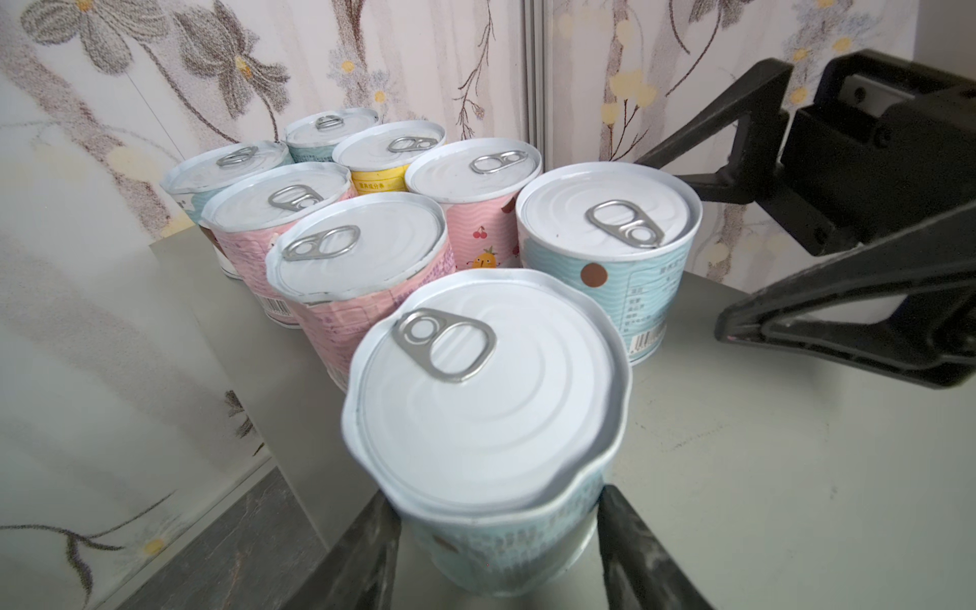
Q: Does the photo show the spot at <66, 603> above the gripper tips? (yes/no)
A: No.
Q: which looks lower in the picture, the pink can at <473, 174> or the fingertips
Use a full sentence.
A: In the picture, the fingertips appear lower than the pink can at <473, 174>.
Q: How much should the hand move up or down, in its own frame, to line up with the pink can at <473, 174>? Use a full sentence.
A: On the wrist cam picture, the pink can at <473, 174> is away from where the fingers aim, vertically, by 63mm up.
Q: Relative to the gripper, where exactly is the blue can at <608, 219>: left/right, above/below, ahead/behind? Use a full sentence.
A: To touch the blue can at <608, 219>, the robot must shift its gripper 46mm to the right, 54mm up and 75mm forward.
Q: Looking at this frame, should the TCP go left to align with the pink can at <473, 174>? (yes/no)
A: yes
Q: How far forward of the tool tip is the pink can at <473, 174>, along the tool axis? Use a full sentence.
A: The forward distance from the fingertips along the gripper's axis to the pink can at <473, 174> is 130mm.
